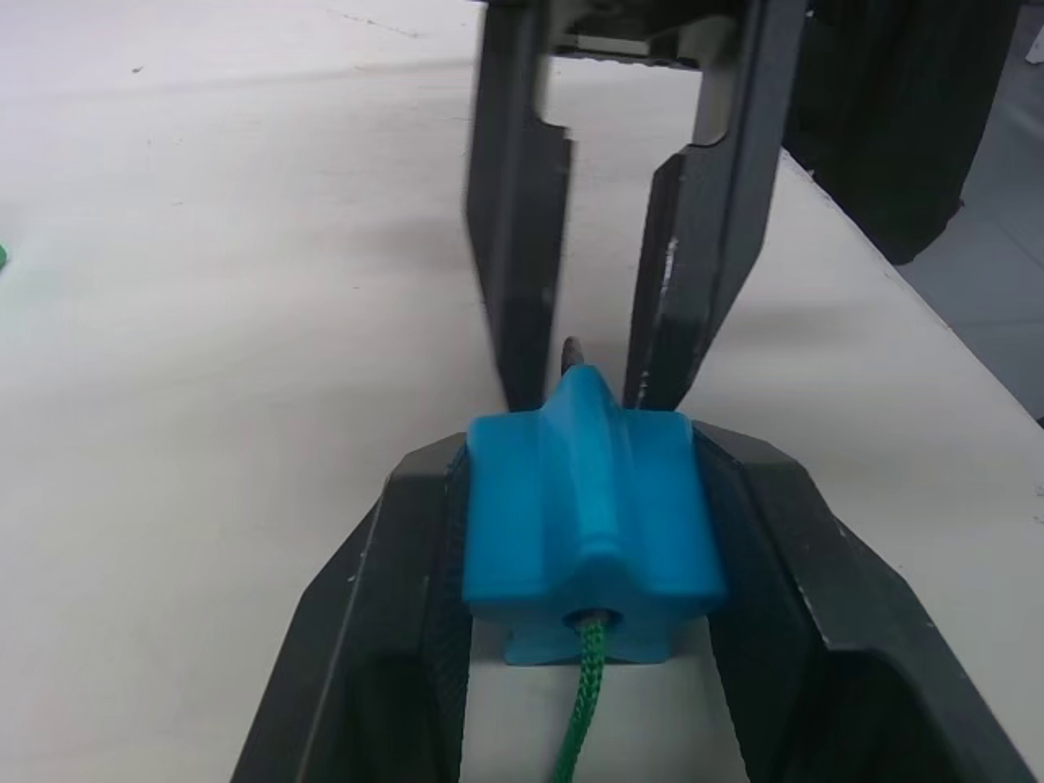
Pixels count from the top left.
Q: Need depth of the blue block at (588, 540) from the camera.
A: 0.067 meters
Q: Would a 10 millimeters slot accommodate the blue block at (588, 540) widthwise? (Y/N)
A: N
